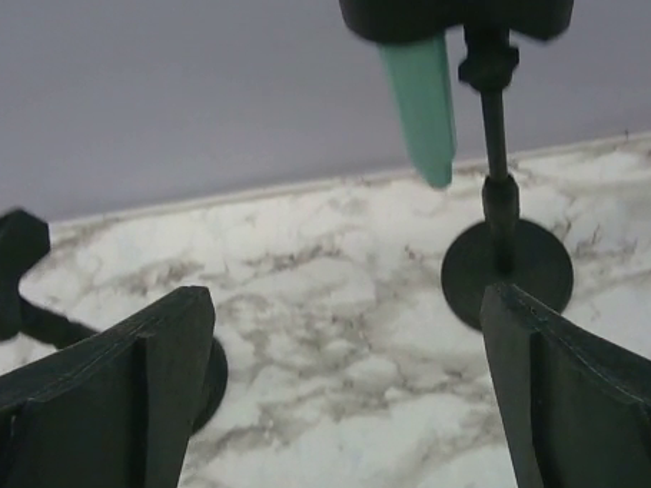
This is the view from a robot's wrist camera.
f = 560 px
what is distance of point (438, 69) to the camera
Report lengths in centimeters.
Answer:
~25.9 centimeters
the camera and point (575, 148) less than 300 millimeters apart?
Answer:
No
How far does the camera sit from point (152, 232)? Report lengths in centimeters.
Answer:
~61.8 centimeters
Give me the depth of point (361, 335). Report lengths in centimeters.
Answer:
~49.3 centimeters
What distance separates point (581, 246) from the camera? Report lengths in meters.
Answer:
~0.468 meters
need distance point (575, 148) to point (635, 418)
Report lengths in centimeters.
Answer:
~50.5 centimeters
